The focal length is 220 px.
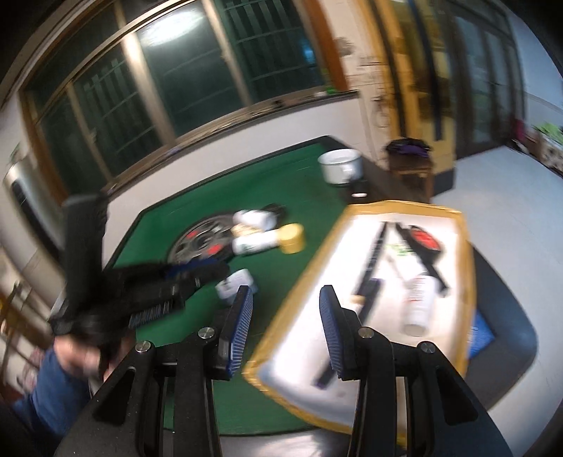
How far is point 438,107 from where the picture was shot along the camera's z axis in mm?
1010

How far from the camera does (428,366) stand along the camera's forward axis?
5.4cm

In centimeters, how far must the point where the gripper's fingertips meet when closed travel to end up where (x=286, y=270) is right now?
21.0

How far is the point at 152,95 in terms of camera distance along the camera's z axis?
1.10 metres

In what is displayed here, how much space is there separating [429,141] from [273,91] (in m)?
1.20

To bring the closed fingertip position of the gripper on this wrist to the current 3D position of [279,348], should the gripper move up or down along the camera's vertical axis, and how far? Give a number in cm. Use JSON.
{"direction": "down", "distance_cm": 9.1}

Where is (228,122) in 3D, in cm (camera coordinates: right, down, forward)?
(-37.7, -81.1, 133.2)

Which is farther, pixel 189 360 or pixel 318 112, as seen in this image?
pixel 318 112

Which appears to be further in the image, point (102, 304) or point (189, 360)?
point (102, 304)

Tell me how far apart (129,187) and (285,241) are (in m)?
1.59

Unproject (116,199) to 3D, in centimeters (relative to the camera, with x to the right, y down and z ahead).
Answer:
(-133.1, -31.3, 135.0)

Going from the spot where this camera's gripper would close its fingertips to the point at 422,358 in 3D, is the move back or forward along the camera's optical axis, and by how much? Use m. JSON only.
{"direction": "back", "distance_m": 0.070}

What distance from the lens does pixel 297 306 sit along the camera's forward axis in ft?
0.81

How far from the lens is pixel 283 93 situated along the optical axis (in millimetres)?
1369

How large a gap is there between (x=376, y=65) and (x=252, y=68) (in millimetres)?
928

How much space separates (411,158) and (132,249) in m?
1.44

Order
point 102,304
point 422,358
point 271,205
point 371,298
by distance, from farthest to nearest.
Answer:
point 271,205, point 371,298, point 102,304, point 422,358

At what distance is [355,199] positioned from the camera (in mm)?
407

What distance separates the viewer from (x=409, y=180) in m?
1.40

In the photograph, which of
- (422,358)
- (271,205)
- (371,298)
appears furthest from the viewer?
(271,205)

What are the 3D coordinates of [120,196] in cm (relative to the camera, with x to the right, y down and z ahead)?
(-128.5, -33.2, 134.9)

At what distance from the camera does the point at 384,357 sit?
61mm

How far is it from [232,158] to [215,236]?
1.09 meters

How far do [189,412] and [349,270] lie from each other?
0.27m

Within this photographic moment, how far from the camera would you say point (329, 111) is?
51.98 inches

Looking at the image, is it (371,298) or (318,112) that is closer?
(371,298)

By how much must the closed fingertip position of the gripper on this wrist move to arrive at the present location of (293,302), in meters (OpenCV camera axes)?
(0.012, 0.037, 0.110)
